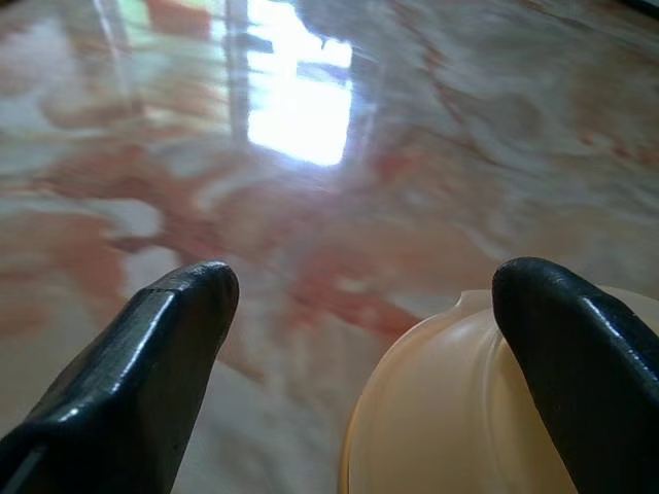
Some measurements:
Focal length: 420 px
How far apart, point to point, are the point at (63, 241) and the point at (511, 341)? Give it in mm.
Best guess: 174 mm.
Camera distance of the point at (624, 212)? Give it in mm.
Maybe 240 mm.
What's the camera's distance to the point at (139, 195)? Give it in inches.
7.7 in from the camera.
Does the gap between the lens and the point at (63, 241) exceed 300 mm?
No.
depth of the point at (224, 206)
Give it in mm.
199 mm.
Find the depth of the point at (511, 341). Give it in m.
Estimated at 0.097 m.
